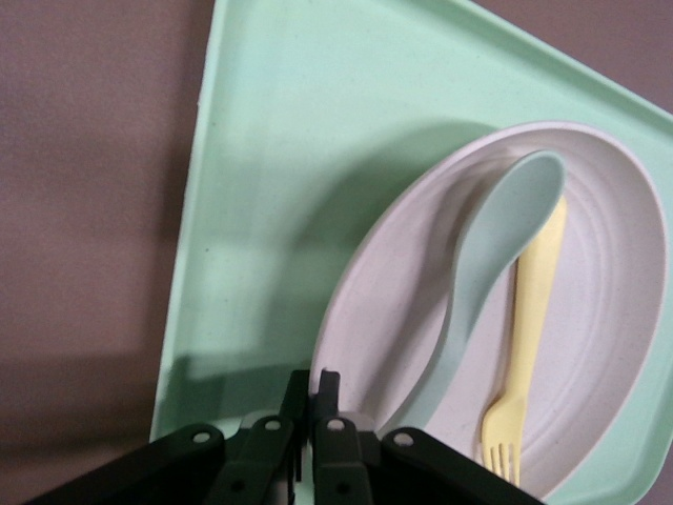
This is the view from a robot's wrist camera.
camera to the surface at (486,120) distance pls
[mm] approximately 176 millimetres
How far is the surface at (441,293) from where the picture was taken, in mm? approximately 177 millimetres
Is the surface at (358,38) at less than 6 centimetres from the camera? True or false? false
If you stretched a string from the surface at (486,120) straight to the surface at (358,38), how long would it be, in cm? approximately 6.9 centimetres
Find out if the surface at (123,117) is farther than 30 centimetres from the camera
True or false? false
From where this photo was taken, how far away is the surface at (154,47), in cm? approximately 11.7 centimetres
